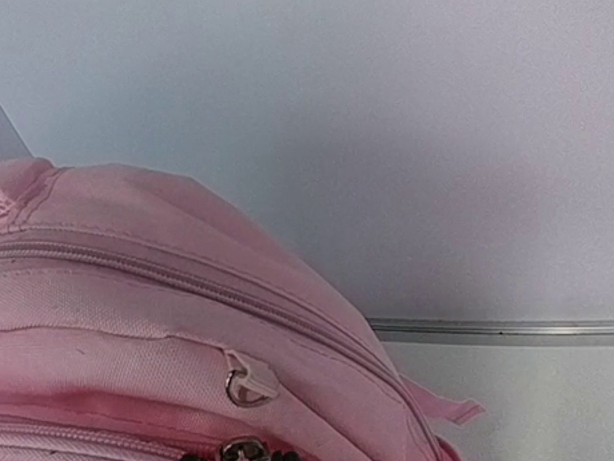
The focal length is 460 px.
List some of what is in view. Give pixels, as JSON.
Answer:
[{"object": "zips", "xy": [140, 271]}, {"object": "metal slider", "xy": [243, 452]}]

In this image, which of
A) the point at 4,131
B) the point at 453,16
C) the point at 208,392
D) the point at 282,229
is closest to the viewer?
the point at 208,392

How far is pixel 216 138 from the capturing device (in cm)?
53.2

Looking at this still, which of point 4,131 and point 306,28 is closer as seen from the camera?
point 306,28

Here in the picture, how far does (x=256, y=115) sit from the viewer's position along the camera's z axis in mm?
487

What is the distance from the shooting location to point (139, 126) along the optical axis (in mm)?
576

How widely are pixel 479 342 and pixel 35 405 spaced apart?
489mm

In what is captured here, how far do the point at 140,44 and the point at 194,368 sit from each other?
18.84 inches

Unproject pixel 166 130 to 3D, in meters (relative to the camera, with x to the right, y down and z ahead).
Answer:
(-0.178, -0.129, 0.558)

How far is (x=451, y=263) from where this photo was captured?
0.502 meters

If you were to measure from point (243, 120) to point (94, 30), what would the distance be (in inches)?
9.12

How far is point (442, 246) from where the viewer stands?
0.494 meters

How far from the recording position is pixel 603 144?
1.130 feet

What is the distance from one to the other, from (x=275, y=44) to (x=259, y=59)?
0.026 metres

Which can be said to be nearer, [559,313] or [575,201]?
[575,201]

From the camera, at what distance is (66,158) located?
70.0 cm

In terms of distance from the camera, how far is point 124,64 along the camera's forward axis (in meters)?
0.515

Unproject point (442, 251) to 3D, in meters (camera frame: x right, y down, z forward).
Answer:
(0.151, 0.023, 0.498)
